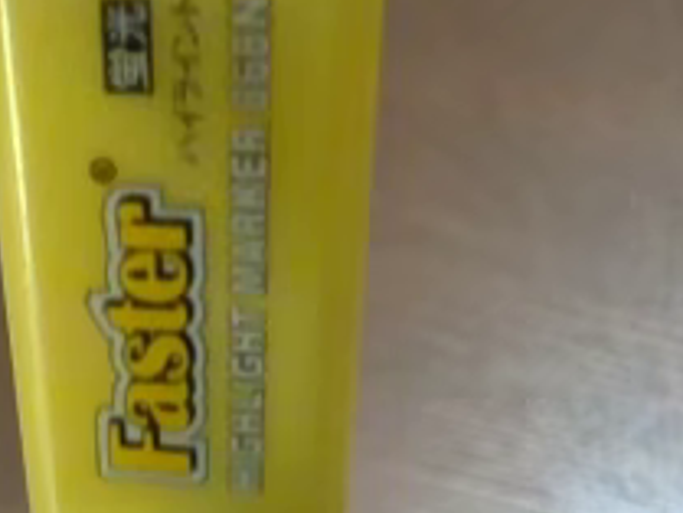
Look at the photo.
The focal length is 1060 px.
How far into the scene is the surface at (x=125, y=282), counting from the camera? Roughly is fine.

Around 0.07 m.

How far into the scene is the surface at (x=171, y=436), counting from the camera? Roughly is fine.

Around 0.07 m.

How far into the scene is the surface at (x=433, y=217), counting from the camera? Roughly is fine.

Around 0.18 m.

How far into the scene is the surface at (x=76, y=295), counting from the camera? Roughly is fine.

Around 0.07 m.

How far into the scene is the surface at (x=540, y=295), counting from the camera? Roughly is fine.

Around 0.18 m.

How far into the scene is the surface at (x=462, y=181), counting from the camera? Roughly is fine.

Around 0.17 m.

